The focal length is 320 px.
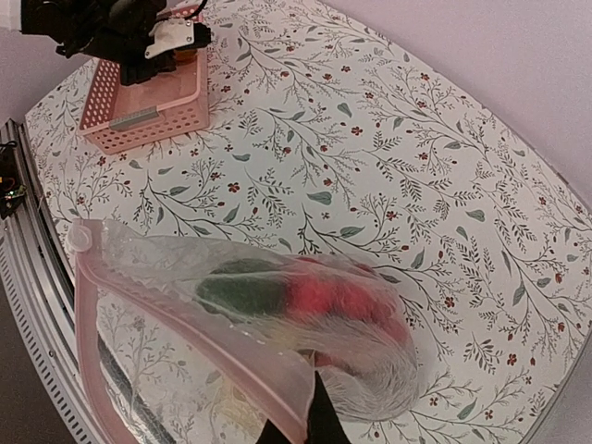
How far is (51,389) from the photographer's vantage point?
0.32 m

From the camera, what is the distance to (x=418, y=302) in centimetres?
36.2

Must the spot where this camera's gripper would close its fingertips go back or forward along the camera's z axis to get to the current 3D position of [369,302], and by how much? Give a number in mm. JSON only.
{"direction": "forward", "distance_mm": 239}

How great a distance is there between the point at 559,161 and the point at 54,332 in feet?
2.89

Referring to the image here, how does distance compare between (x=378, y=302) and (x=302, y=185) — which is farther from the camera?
(x=302, y=185)

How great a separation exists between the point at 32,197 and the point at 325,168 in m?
0.54

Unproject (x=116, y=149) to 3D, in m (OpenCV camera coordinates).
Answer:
(-0.300, -0.116, 0.453)

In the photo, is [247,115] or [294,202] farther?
[247,115]

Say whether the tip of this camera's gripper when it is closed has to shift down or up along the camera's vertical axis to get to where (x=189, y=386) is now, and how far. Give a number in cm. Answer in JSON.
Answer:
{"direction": "down", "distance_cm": 15.1}

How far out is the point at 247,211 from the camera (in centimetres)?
41.6

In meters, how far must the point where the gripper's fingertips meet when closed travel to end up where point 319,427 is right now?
0.03

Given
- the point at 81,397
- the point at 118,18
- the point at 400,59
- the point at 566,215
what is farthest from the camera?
the point at 400,59

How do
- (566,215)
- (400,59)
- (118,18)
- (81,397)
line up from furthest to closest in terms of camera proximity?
(400,59)
(566,215)
(81,397)
(118,18)

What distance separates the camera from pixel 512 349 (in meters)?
0.33

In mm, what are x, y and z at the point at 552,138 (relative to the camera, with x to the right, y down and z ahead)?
(441, -141, 409)

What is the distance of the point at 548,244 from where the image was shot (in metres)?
0.38

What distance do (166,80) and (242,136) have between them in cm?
21.8

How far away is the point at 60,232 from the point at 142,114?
0.24 m

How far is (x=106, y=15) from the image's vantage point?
26.8 centimetres

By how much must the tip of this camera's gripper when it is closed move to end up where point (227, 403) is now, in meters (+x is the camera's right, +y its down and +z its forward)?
(-0.085, 0.166, 0.232)

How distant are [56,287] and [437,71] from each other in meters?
0.75

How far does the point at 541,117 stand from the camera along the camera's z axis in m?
0.40

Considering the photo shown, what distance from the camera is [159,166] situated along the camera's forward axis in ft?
1.48

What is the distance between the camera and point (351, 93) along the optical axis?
1.599ft

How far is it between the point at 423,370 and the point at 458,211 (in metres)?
0.22

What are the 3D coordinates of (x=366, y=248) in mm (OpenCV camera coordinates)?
(87, 36, 391)

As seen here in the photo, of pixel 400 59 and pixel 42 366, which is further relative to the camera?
pixel 400 59
